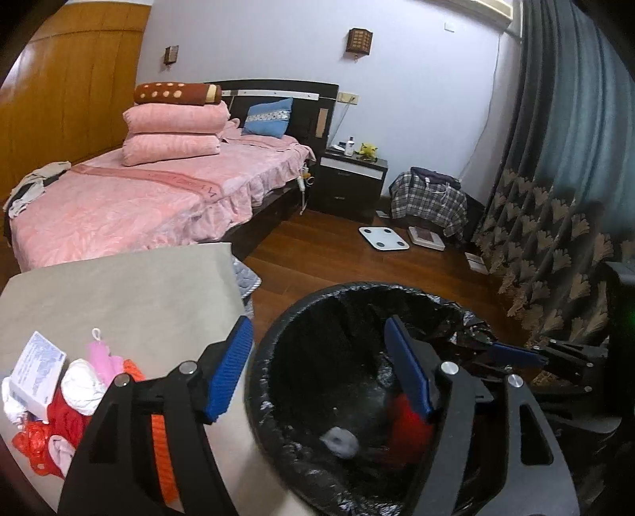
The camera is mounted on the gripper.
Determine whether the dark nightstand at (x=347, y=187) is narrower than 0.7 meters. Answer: yes
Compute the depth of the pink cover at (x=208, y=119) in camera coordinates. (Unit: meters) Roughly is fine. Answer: I'd estimate 1.06 meters.
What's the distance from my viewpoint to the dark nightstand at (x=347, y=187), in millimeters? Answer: Roughly 1710 millimeters from the viewpoint.
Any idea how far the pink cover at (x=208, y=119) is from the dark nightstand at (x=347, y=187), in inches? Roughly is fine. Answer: Estimated: 42 inches.
